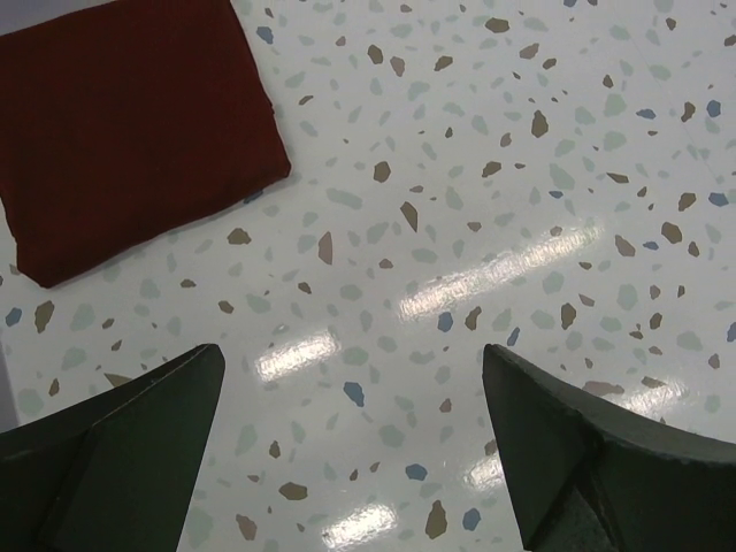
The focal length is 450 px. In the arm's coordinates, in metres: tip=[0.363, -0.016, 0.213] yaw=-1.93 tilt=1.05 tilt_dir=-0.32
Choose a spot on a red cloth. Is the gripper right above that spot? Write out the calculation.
Red cloth: at (139, 131)
Where the gripper would land: (379, 365)
Gap right in the picture ≈ -0.197 m
Gap up in the picture ≈ 0.191 m
Picture right, in the arm's axes = (cos(yaw), sin(yaw)) = (cos(-1.93), sin(-1.93)) = (-0.352, -0.936)
Picture up, in the arm's axes = (-sin(yaw), cos(yaw)) = (0.936, -0.352)
Move = gap right · picture right + gap up · picture up = -0.197 · (-0.352, -0.936) + 0.191 · (0.936, -0.352) = (0.248, 0.117) m
New position = tip + move = (0.363, -0.016) + (0.248, 0.117) = (0.611, 0.101) m
Length of the move = √(0.248² + 0.117²) = 0.274 m
Lined up (within 0.02 m)? 0.274 ≥ 0.02, so no
